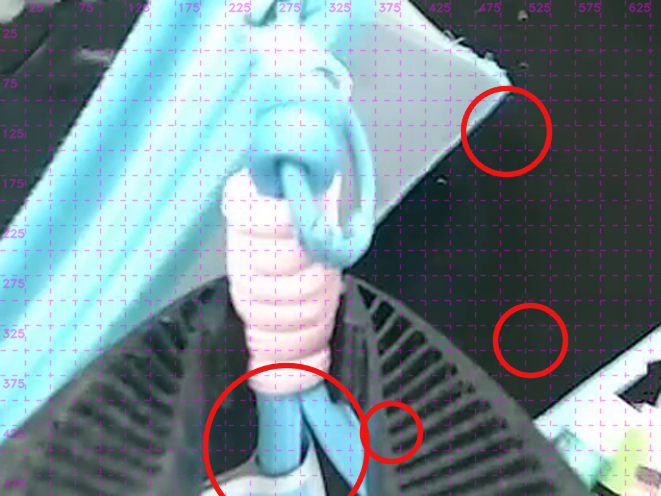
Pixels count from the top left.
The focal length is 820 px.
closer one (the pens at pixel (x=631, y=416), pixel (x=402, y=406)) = Pixel (x=402, y=406).
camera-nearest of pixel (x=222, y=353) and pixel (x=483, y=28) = Pixel (x=222, y=353).
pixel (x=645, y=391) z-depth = 0.35 m.
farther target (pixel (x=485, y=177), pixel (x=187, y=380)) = Pixel (x=485, y=177).
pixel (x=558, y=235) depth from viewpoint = 0.35 m.
